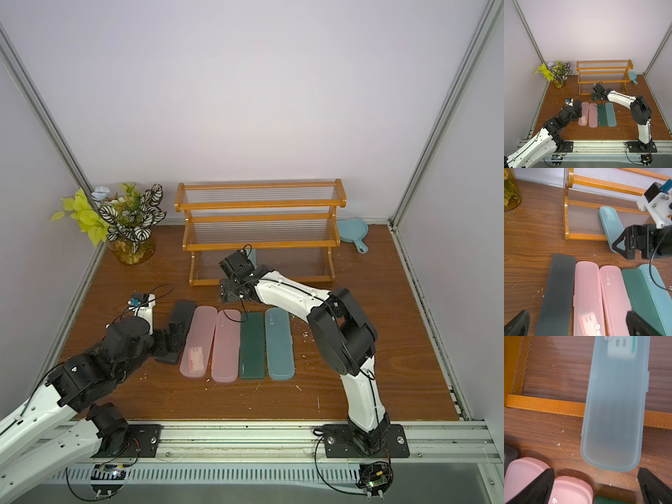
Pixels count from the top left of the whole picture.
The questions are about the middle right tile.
How big is the gap between the gripper tips and the black case at <558, 291>?
5.7 in.
